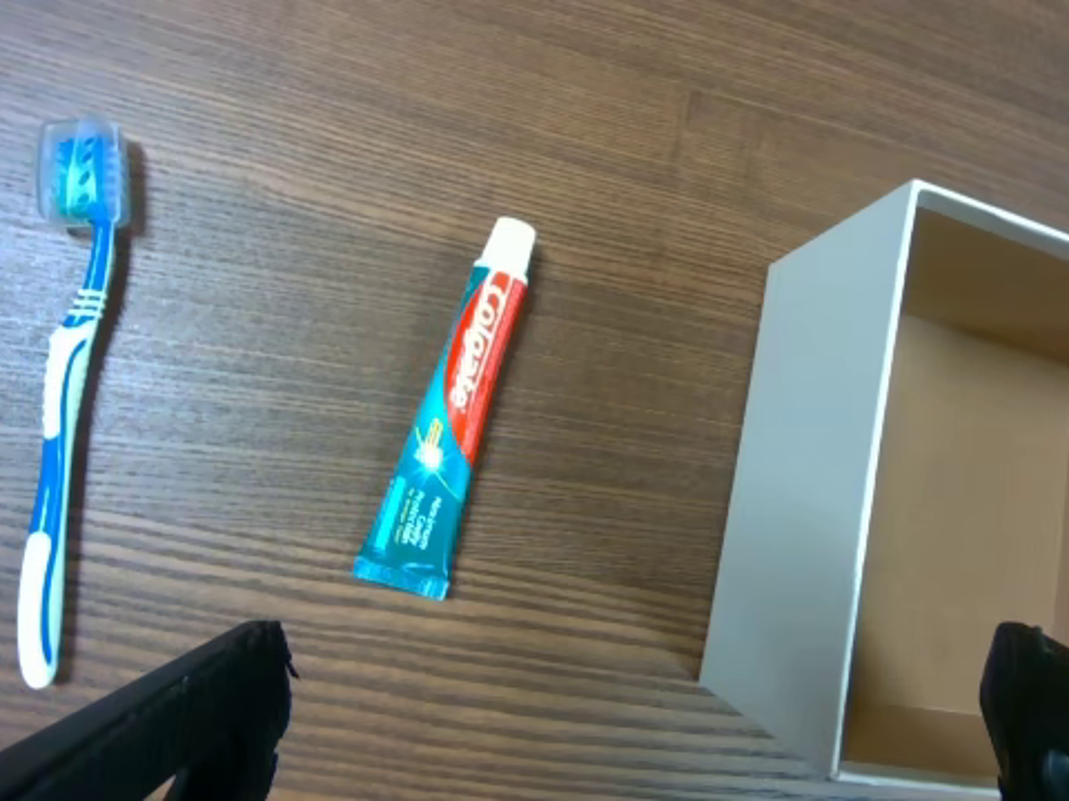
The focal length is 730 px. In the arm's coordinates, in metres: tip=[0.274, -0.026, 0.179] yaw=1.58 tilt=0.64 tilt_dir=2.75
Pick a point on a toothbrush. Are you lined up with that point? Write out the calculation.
Toothbrush: at (63, 381)
Going straight down, the gripper lands at: (495, 550)
Error right in the image ~ -0.143 m
Error up in the image ~ 0.057 m
Image right, in the arm's axes = (cos(yaw), sin(yaw)) = (cos(1.58), sin(1.58)) = (-0.009, 1.000)
Image up, in the arm's axes = (-sin(yaw), cos(yaw)) = (-1.000, -0.009)
Move = error right * image right + error up * image up = -0.143 * (-0.009, 1.000) + 0.057 * (-1.000, -0.009) = (-0.056, -0.144) m
Target = tip + move = (0.274, -0.026) + (-0.056, -0.144) = (0.218, -0.170) m
Length of the move = sqrt((-0.056)**2 + (-0.144)**2) = 0.155 m
Lined up (within 0.02 m)? 0.155 >= 0.02, so no
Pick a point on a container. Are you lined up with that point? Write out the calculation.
Container: at (820, 446)
Going straight down, the gripper lands at: (495, 550)
Error right in the image ~ 0.099 m
Error up in the image ~ 0.039 m
Image right, in the arm's axes = (cos(yaw), sin(yaw)) = (cos(1.58), sin(1.58)) = (-0.009, 1.000)
Image up, in the arm's axes = (-sin(yaw), cos(yaw)) = (-1.000, -0.009)
Move = error right * image right + error up * image up = 0.099 * (-0.009, 1.000) + 0.039 * (-1.000, -0.009) = (-0.040, 0.099) m
Target = tip + move = (0.274, -0.026) + (-0.040, 0.099) = (0.234, 0.073) m
Length of the move = sqrt((-0.040)**2 + 0.099**2) = 0.107 m
Lined up (within 0.02 m)? 0.107 >= 0.02, so no
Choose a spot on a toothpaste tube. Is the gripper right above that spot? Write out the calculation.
Toothpaste tube: at (450, 412)
Going straight down, the gripper lands at: (495, 550)
Error right in the image ~ -0.020 m
Error up in the image ~ 0.051 m
Image right, in the arm's axes = (cos(yaw), sin(yaw)) = (cos(1.58), sin(1.58)) = (-0.009, 1.000)
Image up, in the arm's axes = (-sin(yaw), cos(yaw)) = (-1.000, -0.009)
Move = error right * image right + error up * image up = -0.020 * (-0.009, 1.000) + 0.051 * (-1.000, -0.009) = (-0.051, -0.020) m
Target = tip + move = (0.274, -0.026) + (-0.051, -0.020) = (0.223, -0.046) m
Length of the move = sqrt((-0.051)**2 + (-0.020)**2) = 0.055 m
Lined up (within 0.02 m)? 0.055 >= 0.02, so no
